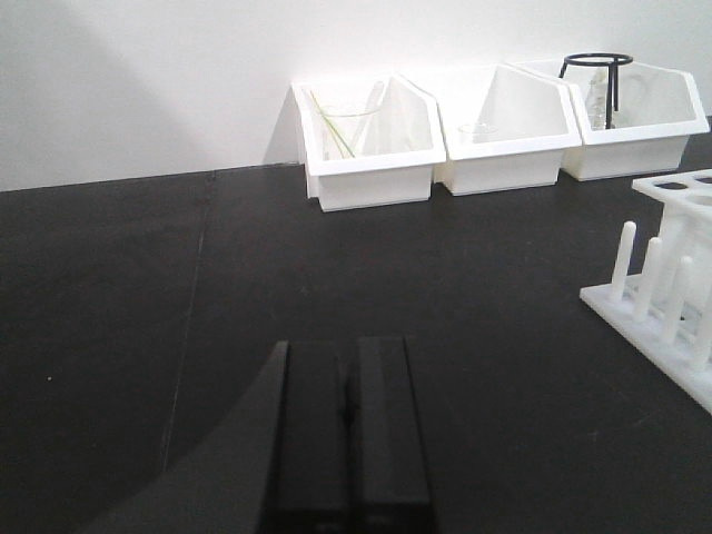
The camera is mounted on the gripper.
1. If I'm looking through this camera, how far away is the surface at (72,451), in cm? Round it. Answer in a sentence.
From the look of it, the surface at (72,451) is 34 centimeters from the camera.
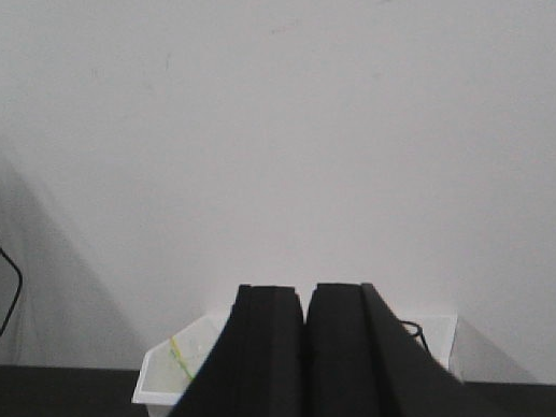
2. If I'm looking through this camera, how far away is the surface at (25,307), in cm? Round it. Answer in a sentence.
From the look of it, the surface at (25,307) is 124 centimeters from the camera.
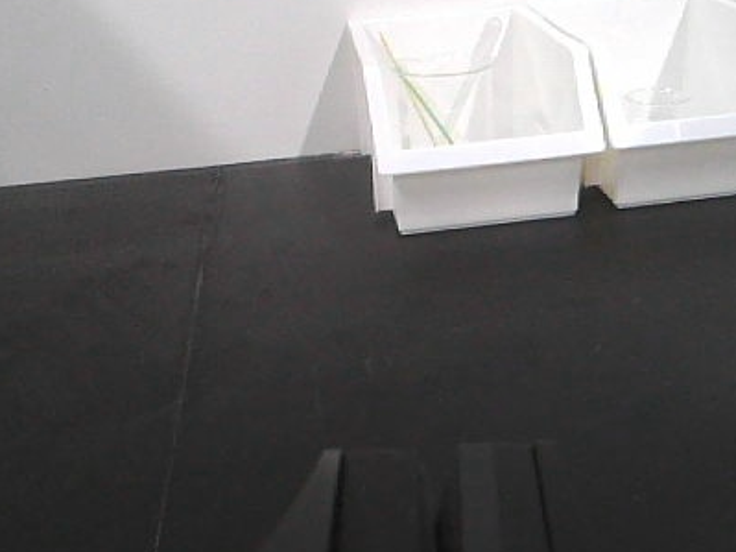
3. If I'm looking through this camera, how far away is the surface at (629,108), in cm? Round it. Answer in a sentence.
From the look of it, the surface at (629,108) is 81 centimeters from the camera.
